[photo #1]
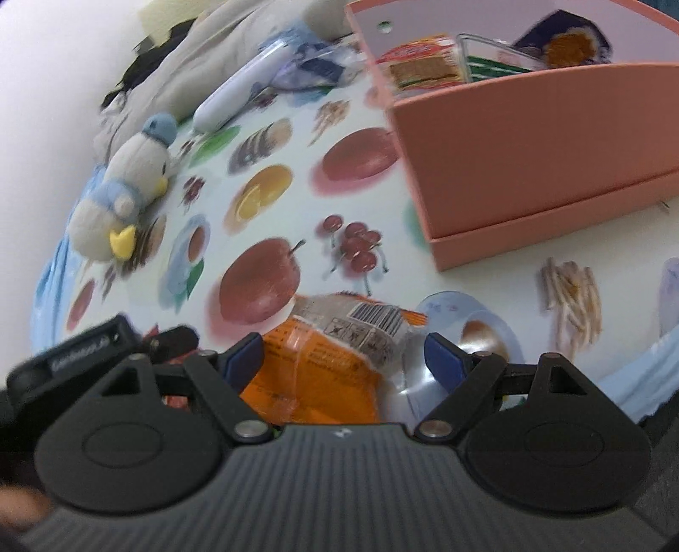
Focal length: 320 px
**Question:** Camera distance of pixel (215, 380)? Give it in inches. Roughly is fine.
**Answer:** 3

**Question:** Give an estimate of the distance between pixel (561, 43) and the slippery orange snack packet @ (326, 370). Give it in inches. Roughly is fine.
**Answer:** 12

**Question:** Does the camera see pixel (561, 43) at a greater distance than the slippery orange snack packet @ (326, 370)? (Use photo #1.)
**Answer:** yes

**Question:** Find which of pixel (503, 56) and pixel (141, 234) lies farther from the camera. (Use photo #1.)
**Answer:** pixel (141, 234)

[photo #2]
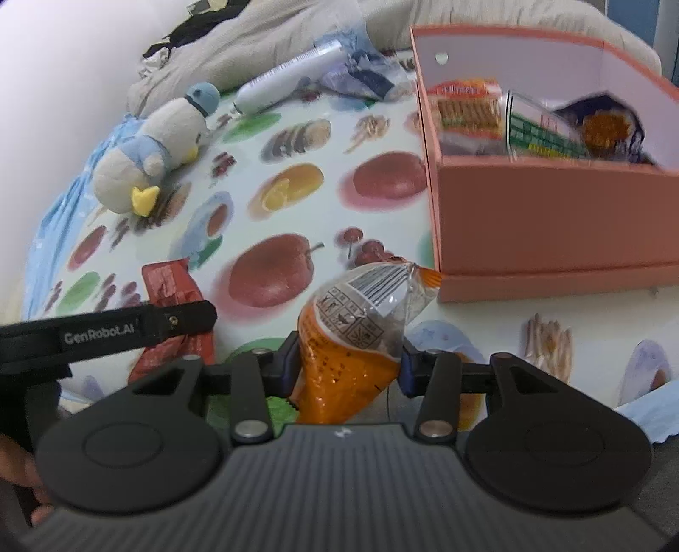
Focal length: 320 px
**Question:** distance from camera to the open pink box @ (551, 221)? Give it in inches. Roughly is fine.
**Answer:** 5

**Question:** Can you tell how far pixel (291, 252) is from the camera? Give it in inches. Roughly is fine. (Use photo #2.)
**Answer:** 11

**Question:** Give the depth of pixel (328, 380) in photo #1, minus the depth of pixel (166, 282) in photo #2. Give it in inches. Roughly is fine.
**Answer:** -4

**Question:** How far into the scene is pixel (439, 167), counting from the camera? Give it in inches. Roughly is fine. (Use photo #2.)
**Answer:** 5

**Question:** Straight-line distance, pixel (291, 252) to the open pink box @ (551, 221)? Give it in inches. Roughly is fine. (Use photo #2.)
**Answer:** 9

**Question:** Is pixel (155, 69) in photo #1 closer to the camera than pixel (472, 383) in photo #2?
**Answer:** no

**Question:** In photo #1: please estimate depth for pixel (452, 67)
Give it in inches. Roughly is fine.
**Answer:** 9

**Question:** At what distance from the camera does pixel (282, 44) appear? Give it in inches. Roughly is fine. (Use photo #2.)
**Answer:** 22

